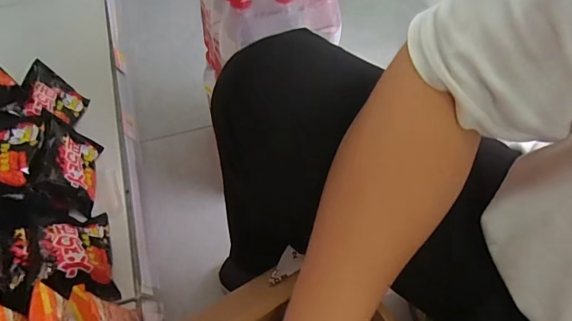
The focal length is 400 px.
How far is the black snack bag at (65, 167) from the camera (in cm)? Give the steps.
Endpoints: (43, 117), (88, 218)
Real size ≈ 18.5 cm
Size in pixels = √((88 - 43)² + (218 - 117)²) = 111 px
Distance = focal length · real size / size in pixels = 400 · 18.5 / 111 = 66.7 cm
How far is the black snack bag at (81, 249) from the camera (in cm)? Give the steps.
Endpoints: (104, 213), (104, 300)
Real size ≈ 12.9 cm
Size in pixels = 300 - 213 = 87 px
Distance = focal length · real size / size in pixels = 400 · 12.9 / 87 = 59.3 cm
